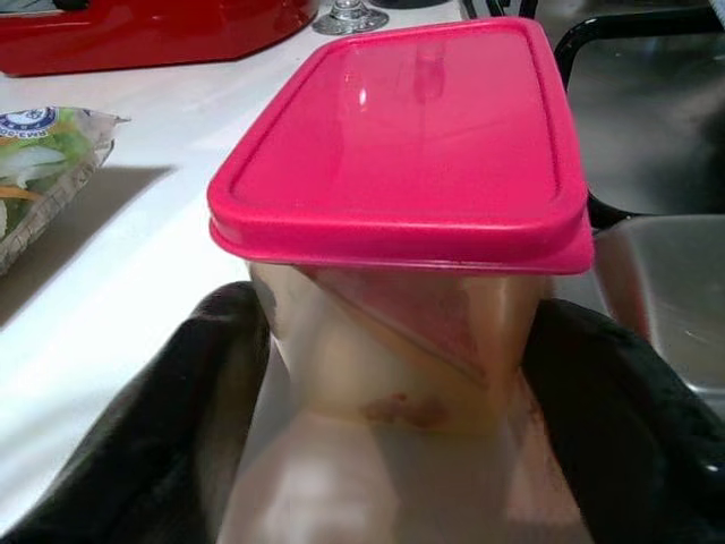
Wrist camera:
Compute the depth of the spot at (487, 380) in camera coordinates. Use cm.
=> 9.3 centimetres or so.
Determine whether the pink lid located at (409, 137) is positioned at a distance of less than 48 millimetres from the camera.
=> No.
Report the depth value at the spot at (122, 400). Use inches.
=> About 2.5 inches.
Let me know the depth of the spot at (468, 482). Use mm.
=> It's about 101 millimetres away.
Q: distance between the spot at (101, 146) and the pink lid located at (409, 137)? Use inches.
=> Close to 5.9 inches.
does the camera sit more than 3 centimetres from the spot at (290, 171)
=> Yes.
